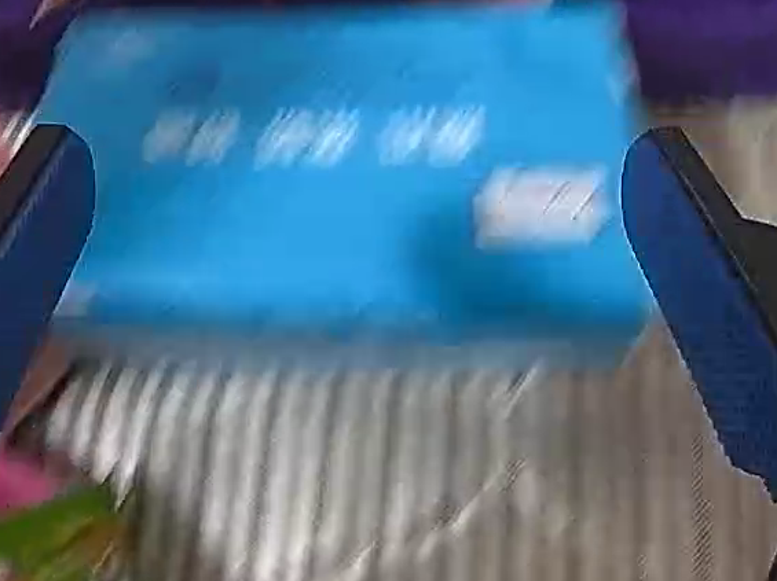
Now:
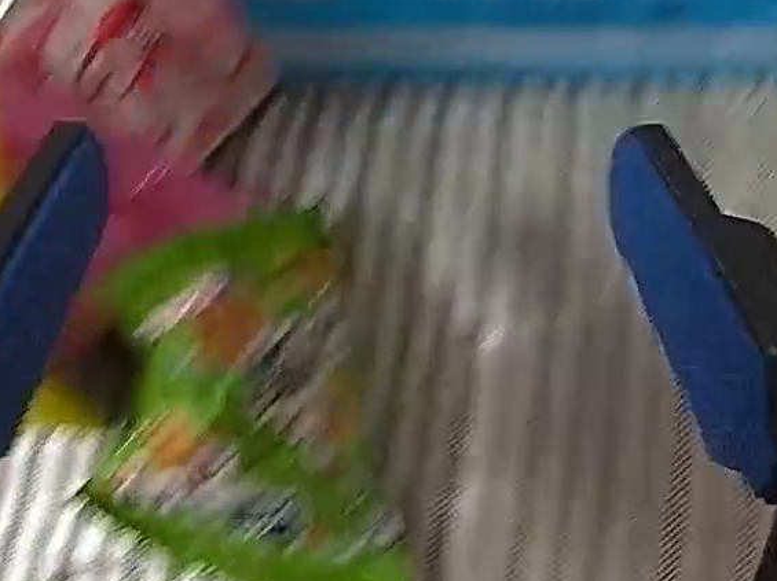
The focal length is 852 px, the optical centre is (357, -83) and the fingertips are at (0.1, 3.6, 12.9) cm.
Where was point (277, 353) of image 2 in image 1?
out of view
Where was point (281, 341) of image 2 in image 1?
out of view
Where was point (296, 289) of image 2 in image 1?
[75, 564]
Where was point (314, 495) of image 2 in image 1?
out of view
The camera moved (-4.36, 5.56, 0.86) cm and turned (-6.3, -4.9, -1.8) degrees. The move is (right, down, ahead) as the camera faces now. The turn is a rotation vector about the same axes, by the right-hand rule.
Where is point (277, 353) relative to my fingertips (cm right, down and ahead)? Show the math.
Match in image 1: out of view, so can't triangulate
Estimated depth ≈ 13.4 cm
Right of the camera ≈ -1.4 cm
Down from the camera ≈ 7.6 cm
From the fingertips = (right, down, depth) - fingertips = (-1.4, 7.6, 13.4) - (0.1, 3.6, 12.9) = (-1.5, 4.0, 0.5) cm
Between the fingers? no
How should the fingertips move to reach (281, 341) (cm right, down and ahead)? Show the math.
Match in image 1: out of view, so can't triangulate
Estimated depth ≈ 13.6 cm
Right of the camera ≈ -1.4 cm
Down from the camera ≈ 7.5 cm
From the fingertips = (right, down, depth) - fingertips = (-1.4, 7.5, 13.6) - (0.1, 3.6, 12.9) = (-1.5, 3.9, 0.7) cm
Between the fingers? no
